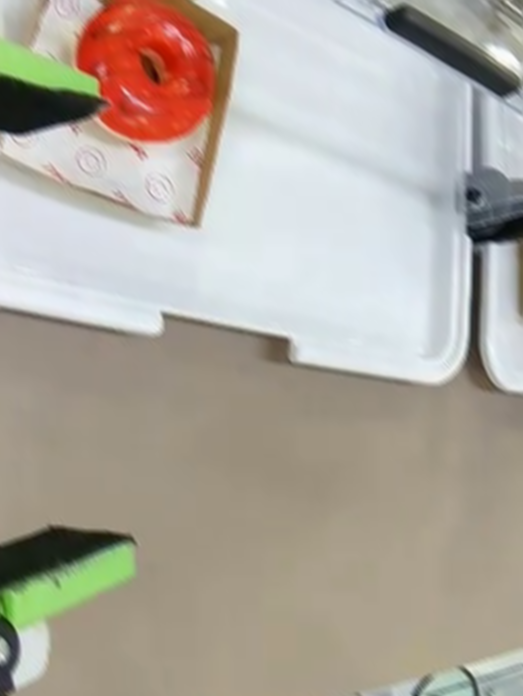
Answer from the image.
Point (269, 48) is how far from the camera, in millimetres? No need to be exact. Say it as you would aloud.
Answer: Five hundred thirteen millimetres.
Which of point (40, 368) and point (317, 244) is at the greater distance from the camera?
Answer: Point (317, 244).
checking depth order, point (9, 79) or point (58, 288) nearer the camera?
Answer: Point (9, 79).
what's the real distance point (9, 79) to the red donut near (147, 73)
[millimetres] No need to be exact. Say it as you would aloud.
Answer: Three hundred thirty-four millimetres.
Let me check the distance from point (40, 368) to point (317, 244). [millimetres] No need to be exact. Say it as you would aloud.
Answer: Two hundred twenty-two millimetres.
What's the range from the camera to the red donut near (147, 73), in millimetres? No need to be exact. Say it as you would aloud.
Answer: Four hundred twenty-four millimetres.
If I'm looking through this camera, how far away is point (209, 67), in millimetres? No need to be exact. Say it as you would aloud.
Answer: Four hundred forty-three millimetres.
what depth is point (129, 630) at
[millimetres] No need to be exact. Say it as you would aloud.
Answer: Four hundred thirty-six millimetres.
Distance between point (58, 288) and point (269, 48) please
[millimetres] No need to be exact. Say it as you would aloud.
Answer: Two hundred forty-seven millimetres.
